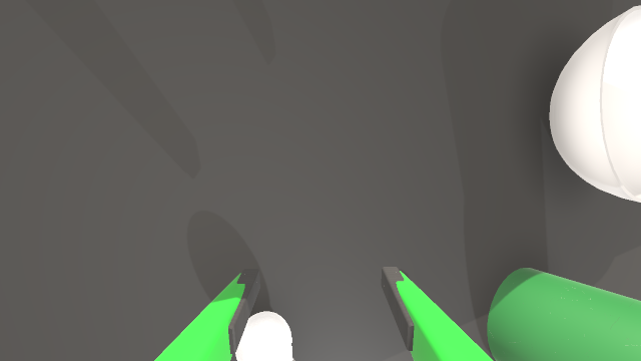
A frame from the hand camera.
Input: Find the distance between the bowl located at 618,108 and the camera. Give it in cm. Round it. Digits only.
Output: 26
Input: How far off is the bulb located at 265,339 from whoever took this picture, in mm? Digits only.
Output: 116
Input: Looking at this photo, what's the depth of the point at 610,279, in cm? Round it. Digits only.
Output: 29
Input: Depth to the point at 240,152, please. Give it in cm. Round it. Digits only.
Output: 13
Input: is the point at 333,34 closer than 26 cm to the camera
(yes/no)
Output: yes
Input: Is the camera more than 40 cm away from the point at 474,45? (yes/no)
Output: no
